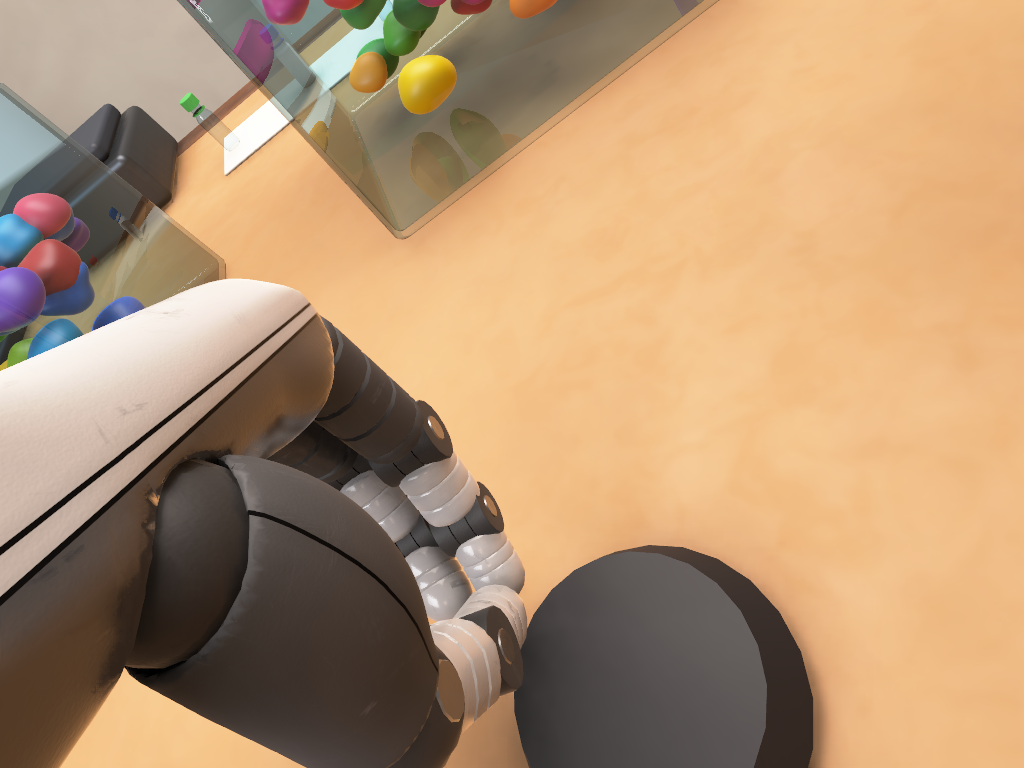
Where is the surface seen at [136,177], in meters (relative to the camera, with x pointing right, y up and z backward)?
(-0.484, 0.266, -0.817)

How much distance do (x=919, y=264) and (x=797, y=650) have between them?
0.570ft

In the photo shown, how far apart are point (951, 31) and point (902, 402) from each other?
224 millimetres

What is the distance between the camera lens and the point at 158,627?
0.289ft

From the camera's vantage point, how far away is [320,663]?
0.102 m

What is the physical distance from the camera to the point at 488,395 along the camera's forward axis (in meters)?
0.364

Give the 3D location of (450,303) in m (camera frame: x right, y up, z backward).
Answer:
(-0.041, 0.054, -0.428)

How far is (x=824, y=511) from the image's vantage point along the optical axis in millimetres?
242

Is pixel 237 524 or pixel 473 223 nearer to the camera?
pixel 237 524

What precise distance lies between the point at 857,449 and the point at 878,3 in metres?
0.289

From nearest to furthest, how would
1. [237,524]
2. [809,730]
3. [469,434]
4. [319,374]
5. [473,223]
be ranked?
[237,524]
[319,374]
[809,730]
[469,434]
[473,223]

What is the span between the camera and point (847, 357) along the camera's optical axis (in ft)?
0.883

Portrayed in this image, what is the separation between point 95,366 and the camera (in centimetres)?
9.5

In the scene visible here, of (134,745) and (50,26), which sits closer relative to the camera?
(134,745)

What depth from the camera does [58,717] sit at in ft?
0.239

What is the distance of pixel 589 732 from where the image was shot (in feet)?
0.703

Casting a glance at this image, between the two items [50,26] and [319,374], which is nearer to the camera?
[319,374]

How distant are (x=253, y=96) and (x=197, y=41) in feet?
5.403

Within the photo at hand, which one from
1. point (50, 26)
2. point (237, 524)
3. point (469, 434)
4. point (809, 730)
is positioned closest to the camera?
point (237, 524)

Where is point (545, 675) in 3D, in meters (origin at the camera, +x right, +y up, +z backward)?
(0.012, -0.107, -0.232)

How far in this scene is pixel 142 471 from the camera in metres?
0.089

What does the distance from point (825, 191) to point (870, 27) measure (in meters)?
0.126

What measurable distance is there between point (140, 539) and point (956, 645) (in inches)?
9.16
